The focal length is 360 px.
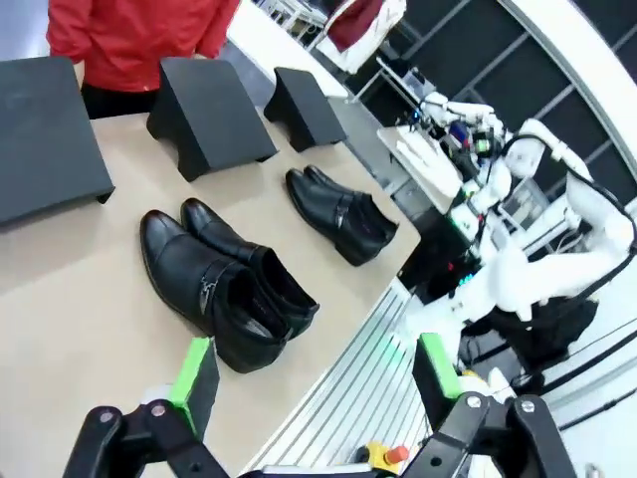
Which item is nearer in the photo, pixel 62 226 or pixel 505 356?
pixel 62 226

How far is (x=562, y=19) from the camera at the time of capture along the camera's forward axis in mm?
2801

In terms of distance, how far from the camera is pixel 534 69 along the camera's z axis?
3.40 meters

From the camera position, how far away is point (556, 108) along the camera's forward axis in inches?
135.09

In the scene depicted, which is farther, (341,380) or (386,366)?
(386,366)

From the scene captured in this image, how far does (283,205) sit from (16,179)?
534mm

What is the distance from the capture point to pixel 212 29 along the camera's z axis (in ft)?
2.48

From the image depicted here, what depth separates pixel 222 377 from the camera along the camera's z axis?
1.470ft

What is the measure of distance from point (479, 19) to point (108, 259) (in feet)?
15.55

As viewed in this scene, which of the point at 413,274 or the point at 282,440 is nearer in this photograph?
the point at 282,440

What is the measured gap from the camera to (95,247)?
424 mm

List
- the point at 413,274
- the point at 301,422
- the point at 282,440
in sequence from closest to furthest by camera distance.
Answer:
the point at 282,440 → the point at 301,422 → the point at 413,274

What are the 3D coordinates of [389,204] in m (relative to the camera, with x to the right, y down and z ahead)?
(0.235, -0.130, 1.159)

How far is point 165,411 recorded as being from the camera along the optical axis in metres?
0.09

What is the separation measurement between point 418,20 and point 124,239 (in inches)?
186.65

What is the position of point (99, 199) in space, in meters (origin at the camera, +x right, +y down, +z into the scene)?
(-0.320, -0.066, 0.459)

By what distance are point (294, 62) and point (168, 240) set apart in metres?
1.26

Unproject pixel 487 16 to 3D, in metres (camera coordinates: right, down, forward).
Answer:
(2.073, -2.791, 3.452)

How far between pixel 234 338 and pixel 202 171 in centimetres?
30.8

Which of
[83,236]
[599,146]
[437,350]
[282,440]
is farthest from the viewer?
[599,146]

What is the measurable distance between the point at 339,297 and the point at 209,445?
40.3 cm

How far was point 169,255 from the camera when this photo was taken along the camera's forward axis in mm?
452

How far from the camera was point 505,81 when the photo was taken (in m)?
3.67
